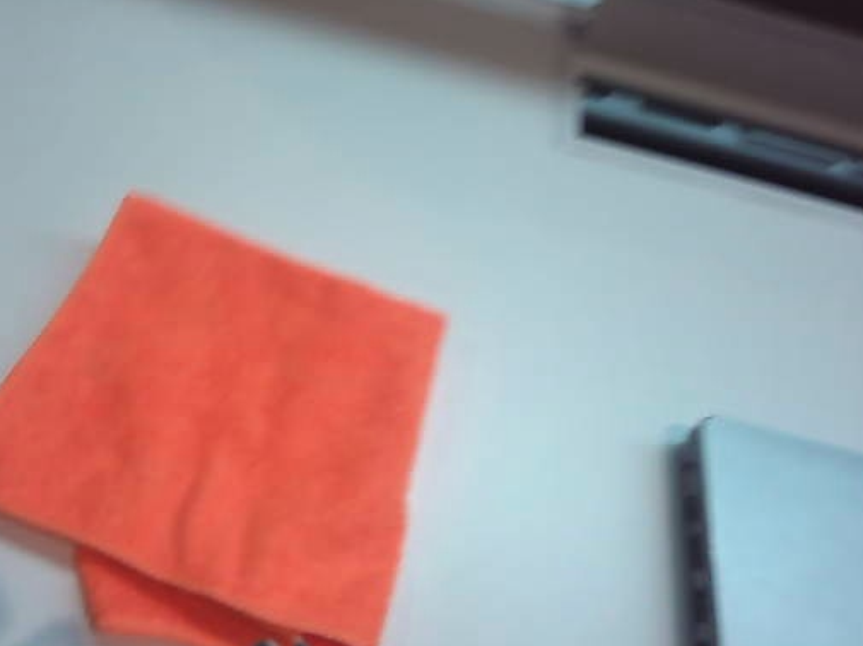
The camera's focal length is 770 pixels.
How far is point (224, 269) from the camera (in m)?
0.341
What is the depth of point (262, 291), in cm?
33.9
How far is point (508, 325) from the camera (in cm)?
38.3
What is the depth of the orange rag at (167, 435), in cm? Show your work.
Real size ~ 16.4 cm
Opposite edges: (10, 374), (404, 529)
Size in pixels = sqrt((404 - 10)**2 + (529 - 374)**2) = 423 px
Distance from the camera = focal length * real size / size in pixels = 770 * 16.4 / 423 = 29.9 cm
